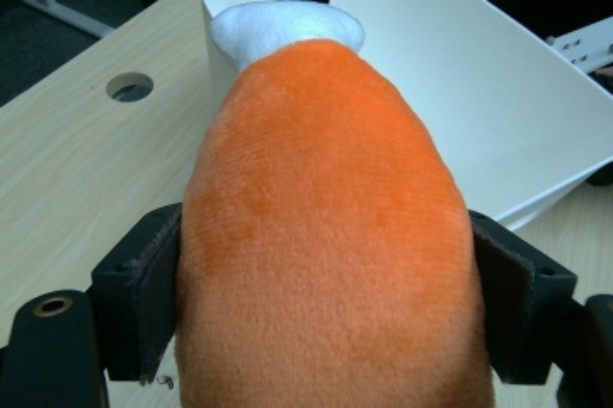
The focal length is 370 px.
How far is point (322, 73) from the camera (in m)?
0.085
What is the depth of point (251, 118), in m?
0.082
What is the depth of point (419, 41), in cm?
32.7
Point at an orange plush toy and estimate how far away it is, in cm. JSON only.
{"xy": [331, 298], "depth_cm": 6.4}
